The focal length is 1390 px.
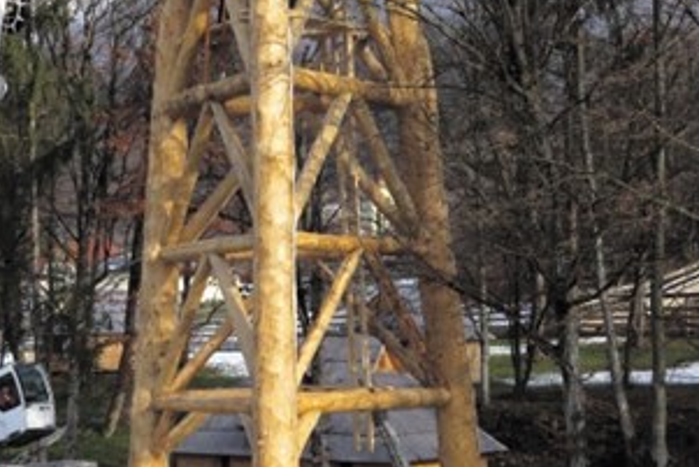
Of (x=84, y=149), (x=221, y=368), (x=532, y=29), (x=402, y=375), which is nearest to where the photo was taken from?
(x=532, y=29)

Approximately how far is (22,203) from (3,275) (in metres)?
2.21

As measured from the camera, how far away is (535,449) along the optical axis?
1289 inches

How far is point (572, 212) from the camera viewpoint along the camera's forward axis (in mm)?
18799

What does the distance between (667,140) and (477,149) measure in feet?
12.7

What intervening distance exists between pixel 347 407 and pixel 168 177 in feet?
16.5

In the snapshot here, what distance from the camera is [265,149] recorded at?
64.4 ft

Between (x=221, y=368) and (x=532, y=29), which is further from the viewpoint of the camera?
(x=221, y=368)

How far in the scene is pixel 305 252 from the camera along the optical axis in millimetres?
21229

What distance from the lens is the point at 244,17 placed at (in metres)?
21.1

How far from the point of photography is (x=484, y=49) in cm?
1917

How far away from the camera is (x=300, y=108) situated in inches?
929

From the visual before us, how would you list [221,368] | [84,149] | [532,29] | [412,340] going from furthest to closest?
[221,368] → [84,149] → [412,340] → [532,29]

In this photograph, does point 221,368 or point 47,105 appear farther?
point 221,368

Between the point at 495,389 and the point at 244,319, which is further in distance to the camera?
the point at 495,389

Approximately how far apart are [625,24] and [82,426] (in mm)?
20777

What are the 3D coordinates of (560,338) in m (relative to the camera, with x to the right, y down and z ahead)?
(2.93, 1.45, 19.69)

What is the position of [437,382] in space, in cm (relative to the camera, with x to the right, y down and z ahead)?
(141, 239, 2255)

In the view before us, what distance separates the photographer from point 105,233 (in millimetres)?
39291

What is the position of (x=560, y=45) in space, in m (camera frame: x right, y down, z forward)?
(3.07, -2.75, 20.62)

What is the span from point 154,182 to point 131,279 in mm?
16218

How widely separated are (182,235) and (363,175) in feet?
10.4

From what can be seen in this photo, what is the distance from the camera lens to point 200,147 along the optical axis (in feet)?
73.1
